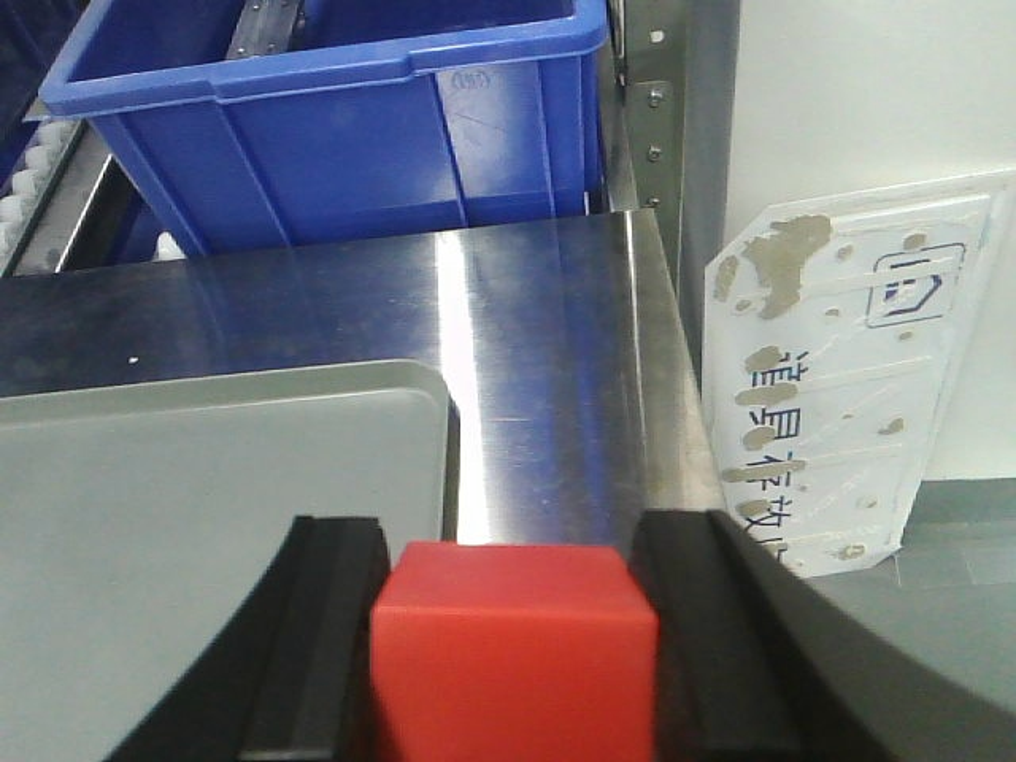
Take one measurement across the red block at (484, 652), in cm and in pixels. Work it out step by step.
Real size ≈ 3.3 cm
Edges: (372, 652), (656, 652)
Apparent size = 656 - 372 = 284 px
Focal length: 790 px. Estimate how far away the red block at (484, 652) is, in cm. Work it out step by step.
Depth = focal length · real size / apparent size = 790 · 3.3 / 284 = 9.2 cm
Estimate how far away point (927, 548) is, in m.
1.197
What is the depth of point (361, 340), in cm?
49.2
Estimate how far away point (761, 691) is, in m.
0.081
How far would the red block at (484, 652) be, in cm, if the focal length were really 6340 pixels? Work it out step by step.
Depth = focal length · real size / apparent size = 6340 · 3.3 / 284 = 73.7 cm
